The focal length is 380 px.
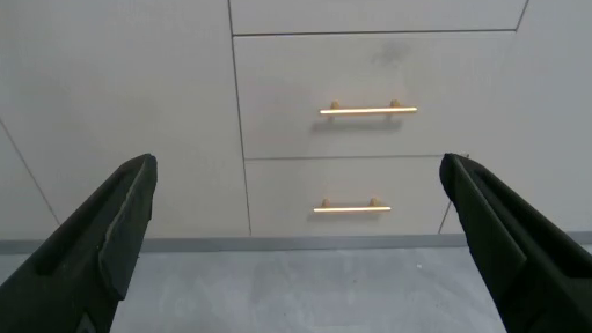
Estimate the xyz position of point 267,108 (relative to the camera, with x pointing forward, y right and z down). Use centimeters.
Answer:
(62.7, -4.9, -9.7)

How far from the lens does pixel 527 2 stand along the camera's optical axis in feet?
1.785

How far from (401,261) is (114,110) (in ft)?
2.177

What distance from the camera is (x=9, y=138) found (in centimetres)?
63.8

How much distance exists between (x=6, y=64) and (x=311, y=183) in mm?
545

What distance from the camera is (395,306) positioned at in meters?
0.777

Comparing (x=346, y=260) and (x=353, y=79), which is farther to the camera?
(x=346, y=260)

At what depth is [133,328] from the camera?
0.720 meters

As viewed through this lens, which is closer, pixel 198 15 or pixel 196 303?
pixel 198 15

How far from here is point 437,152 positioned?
71.1 cm

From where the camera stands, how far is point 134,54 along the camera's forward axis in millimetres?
553

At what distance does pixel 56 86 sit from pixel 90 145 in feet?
0.393

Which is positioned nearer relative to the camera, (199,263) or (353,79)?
(353,79)

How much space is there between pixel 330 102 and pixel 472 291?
51.2cm

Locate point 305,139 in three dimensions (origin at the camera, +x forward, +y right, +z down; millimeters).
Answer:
(675, 15, -48)

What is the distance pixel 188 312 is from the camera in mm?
749

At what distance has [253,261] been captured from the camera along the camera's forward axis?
836mm

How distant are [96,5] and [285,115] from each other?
319 mm

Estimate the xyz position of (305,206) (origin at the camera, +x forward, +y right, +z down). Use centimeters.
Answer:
(78.8, 1.8, 8.3)

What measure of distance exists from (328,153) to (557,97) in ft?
1.274

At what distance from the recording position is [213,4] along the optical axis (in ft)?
1.688
